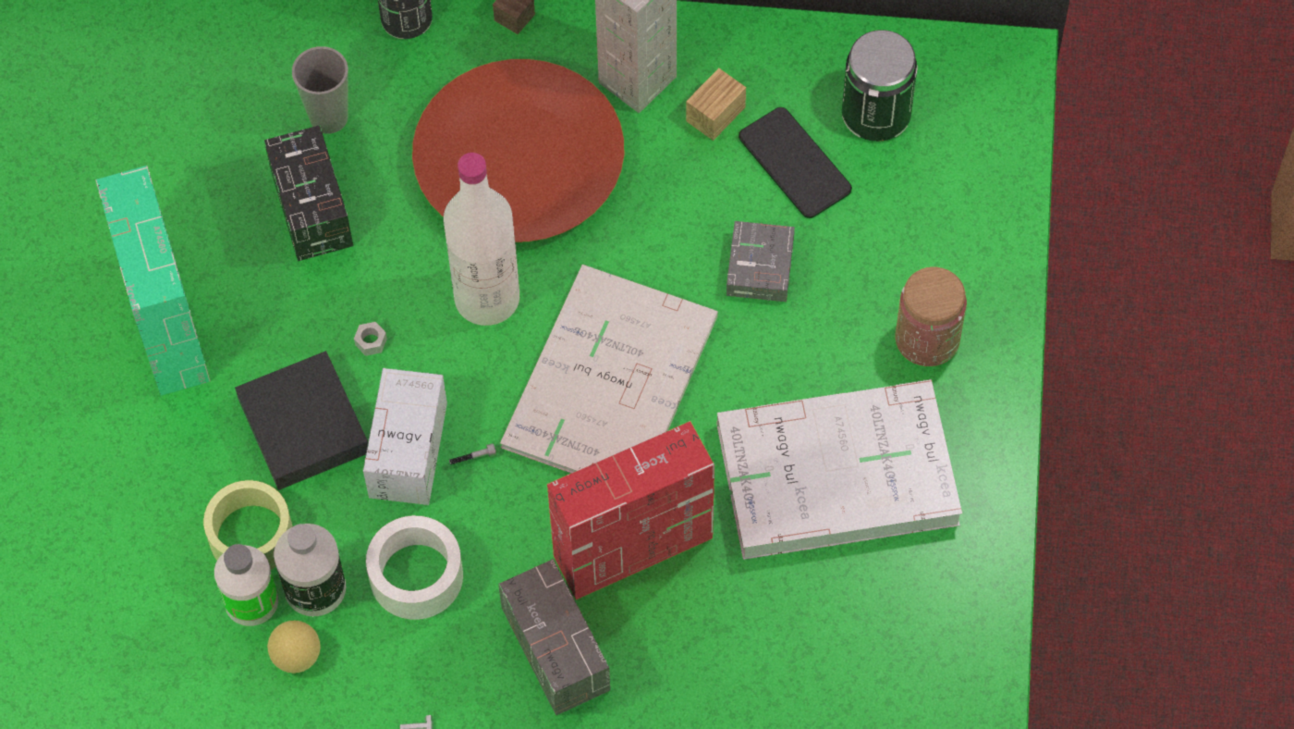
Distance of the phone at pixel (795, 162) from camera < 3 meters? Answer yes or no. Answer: no
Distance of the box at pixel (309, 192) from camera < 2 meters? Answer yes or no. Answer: no
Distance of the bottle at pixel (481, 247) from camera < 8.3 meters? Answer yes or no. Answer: yes
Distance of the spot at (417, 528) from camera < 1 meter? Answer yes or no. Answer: no
